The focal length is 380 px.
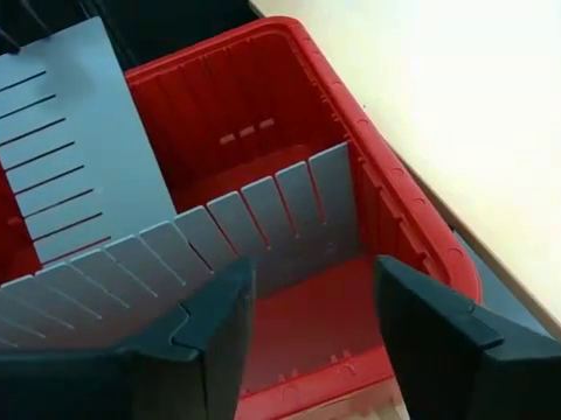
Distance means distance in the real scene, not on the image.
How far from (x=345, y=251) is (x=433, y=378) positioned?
1.295ft

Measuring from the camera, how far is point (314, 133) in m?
0.51

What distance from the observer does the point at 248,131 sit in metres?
0.58

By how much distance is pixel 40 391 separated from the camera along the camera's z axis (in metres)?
0.04

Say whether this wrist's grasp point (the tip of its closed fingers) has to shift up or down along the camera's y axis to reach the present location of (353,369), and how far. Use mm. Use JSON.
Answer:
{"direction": "down", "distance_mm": 70}

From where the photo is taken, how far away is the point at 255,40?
18.98 inches

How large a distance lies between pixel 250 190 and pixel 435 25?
0.59 m

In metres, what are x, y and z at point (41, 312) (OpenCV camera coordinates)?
(-0.231, 0.099, 0.365)

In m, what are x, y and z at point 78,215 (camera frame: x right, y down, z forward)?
(-0.233, 0.006, 0.437)

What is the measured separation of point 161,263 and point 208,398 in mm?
317

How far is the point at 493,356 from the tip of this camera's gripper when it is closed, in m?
0.06

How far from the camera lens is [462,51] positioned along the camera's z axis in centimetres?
64.2

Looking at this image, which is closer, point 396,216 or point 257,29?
point 396,216

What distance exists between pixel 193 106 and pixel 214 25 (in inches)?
22.23

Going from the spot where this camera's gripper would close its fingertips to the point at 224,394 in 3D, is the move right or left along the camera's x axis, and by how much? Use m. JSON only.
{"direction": "left", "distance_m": 0.021}

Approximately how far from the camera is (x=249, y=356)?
43.9cm

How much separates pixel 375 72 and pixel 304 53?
282 millimetres

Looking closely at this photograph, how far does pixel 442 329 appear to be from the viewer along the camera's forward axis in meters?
0.07

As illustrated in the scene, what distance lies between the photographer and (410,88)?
61.1cm

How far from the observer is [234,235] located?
36.8 cm

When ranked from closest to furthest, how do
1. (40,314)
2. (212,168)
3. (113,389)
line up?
(113,389)
(40,314)
(212,168)

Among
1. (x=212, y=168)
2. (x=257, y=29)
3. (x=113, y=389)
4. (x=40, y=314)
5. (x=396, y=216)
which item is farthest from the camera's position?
(x=212, y=168)

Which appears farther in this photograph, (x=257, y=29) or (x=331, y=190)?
(x=257, y=29)

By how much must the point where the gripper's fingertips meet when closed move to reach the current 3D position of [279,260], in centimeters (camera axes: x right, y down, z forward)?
(-1.2, 3.9, 32.1)

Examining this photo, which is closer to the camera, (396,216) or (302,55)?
(396,216)

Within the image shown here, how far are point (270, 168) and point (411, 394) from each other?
532 millimetres

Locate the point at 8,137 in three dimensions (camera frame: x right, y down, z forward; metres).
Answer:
(-0.328, -0.088, 0.455)
